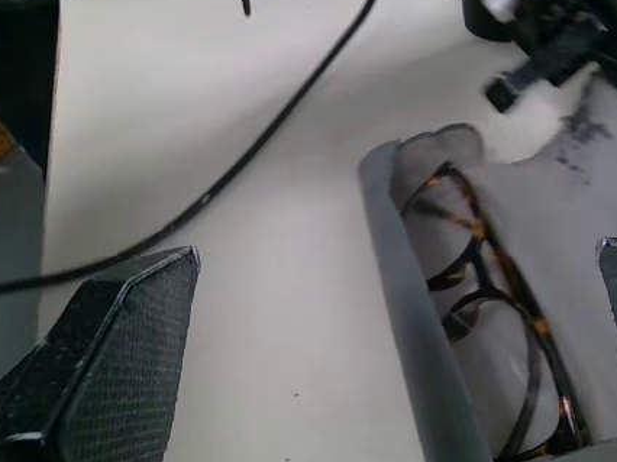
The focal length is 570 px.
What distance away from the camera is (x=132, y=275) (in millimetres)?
80

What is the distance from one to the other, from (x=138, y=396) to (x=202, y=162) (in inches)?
10.18

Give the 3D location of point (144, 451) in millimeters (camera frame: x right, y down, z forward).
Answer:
(-21, 28, 75)

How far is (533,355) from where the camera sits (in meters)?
0.18

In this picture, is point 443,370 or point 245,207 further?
point 245,207

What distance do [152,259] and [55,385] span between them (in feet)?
0.10

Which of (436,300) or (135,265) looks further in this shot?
(436,300)

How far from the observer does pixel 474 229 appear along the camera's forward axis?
213mm

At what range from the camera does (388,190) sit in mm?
224

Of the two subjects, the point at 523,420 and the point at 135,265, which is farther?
the point at 523,420

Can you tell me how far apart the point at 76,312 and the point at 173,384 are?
22 millimetres

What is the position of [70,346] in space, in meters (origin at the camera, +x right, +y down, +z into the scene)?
(-0.027, 0.013, 0.067)

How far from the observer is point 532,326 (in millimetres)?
186

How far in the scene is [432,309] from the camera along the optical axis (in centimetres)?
18.2

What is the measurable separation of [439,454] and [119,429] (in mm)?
104

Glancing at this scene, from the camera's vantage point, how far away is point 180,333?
0.303ft

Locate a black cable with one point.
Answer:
(296,99)

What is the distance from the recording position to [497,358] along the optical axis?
184mm
